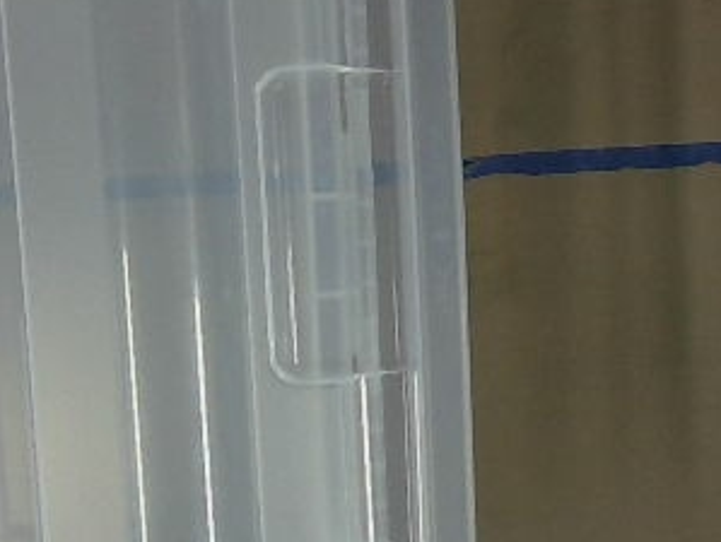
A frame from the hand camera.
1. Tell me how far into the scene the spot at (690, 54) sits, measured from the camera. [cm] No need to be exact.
About 48 cm.
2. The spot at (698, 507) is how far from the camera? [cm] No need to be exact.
About 49 cm.
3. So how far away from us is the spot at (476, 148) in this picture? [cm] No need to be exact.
About 49 cm.
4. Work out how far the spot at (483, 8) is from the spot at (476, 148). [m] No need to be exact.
About 0.06 m.
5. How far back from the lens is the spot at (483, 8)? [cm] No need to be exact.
About 48 cm.
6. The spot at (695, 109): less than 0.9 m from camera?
Yes.
